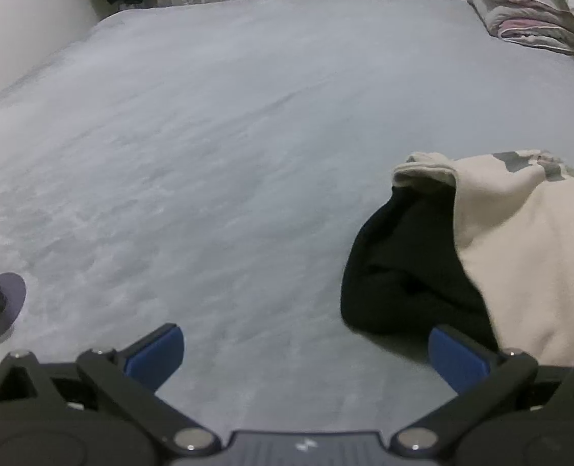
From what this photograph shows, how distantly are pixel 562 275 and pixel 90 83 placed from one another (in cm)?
88.4

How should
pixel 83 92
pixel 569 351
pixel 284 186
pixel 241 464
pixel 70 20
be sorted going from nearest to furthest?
pixel 241 464 < pixel 569 351 < pixel 284 186 < pixel 83 92 < pixel 70 20

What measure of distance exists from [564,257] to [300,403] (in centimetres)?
19.3

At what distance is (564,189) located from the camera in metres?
0.237

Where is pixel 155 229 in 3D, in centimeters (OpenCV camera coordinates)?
(-12.3, -0.3, 34.1)

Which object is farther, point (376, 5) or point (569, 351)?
point (376, 5)

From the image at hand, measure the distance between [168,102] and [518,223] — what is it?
52.3cm

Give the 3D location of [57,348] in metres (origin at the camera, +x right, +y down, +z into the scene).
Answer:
(-0.181, 0.090, 0.250)

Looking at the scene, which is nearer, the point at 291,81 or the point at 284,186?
the point at 284,186

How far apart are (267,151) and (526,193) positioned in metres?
0.271

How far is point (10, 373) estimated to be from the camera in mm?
73

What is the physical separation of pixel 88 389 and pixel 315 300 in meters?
0.200

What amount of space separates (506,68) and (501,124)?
0.266 m

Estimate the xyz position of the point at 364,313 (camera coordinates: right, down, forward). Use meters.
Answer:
(0.049, 0.052, 0.239)

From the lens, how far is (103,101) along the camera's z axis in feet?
2.035

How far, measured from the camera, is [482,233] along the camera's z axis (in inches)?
9.35

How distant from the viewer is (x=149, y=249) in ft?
1.056

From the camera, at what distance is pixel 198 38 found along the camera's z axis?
2.809ft

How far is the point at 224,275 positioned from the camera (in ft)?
0.961

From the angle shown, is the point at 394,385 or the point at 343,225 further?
the point at 343,225

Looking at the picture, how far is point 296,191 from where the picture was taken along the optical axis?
1.182 ft

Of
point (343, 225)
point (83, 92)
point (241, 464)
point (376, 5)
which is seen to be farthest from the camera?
point (376, 5)

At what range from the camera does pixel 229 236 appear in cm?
32.4
